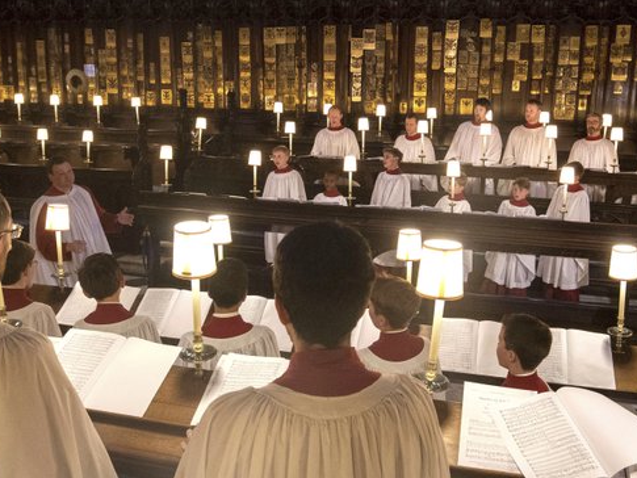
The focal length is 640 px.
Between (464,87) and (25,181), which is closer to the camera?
(25,181)

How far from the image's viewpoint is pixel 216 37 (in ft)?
47.3

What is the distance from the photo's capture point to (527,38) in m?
12.9

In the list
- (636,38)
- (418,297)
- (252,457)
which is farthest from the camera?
(636,38)

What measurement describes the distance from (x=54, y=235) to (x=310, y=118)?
8.05 m

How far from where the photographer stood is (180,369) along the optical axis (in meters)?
3.28

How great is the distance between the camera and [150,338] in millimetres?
4118

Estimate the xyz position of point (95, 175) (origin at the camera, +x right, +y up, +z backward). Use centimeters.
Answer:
(-326, 95, -935)

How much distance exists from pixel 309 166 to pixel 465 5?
5246 millimetres

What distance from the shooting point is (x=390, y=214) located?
633 cm

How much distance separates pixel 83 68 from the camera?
15429 millimetres

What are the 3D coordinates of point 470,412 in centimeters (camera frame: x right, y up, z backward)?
(65, -73, -279)

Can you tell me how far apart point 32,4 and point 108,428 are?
14807 mm

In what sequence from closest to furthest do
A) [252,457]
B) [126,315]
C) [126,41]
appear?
[252,457]
[126,315]
[126,41]

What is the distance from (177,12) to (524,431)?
1337 centimetres

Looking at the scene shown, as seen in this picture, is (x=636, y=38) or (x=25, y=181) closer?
(x=25, y=181)

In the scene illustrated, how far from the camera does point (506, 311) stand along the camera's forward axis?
5798 mm

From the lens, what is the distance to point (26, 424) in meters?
2.19

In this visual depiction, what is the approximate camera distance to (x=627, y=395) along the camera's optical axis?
3699 millimetres

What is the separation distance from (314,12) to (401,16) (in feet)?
6.23

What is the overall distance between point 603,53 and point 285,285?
12961 mm

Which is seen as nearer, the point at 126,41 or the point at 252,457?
the point at 252,457

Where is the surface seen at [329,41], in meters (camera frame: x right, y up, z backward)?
(0.23, 4.37, -13.74)
